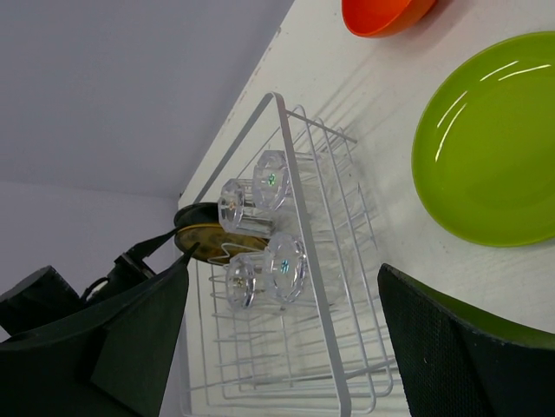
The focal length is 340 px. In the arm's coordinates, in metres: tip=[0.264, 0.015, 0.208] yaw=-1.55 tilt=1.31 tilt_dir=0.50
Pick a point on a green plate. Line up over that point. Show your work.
Green plate: at (484, 147)
Where the gripper would land: (515, 258)
Error right in the image ~ -0.010 m
Error up in the image ~ 0.086 m
Image right, in the arm's axes = (cos(yaw), sin(yaw)) = (cos(-1.55), sin(-1.55)) = (0.021, -1.000)
Image up, in the arm's axes = (-sin(yaw), cos(yaw)) = (1.000, 0.021)
Move = error right * image right + error up * image up = -0.010 * (0.021, -1.000) + 0.086 * (1.000, 0.021) = (0.086, 0.012) m
Target = tip + move = (0.264, 0.015) + (0.086, 0.012) = (0.350, 0.027) m
Length of the move = sqrt(0.086**2 + 0.012**2) = 0.087 m
Lined up before the move (within 0.02 m)? 0.087 >= 0.02, so no
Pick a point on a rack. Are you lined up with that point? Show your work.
Rack: at (321, 360)
Where the gripper would land: (515, 258)
Error right in the image ~ -0.235 m
Error up in the image ~ -0.122 m
Image right, in the arm's axes = (cos(yaw), sin(yaw)) = (cos(-1.55), sin(-1.55)) = (0.021, -1.000)
Image up, in the arm's axes = (-sin(yaw), cos(yaw)) = (1.000, 0.021)
Move = error right * image right + error up * image up = -0.235 * (0.021, -1.000) + (-0.122) * (1.000, 0.021) = (-0.127, 0.232) m
Target = tip + move = (0.264, 0.015) + (-0.127, 0.232) = (0.137, 0.247) m
Length of the move = sqrt((-0.127)**2 + 0.232**2) = 0.264 m
Lined up (within 0.02 m)? 0.264 >= 0.02, so no
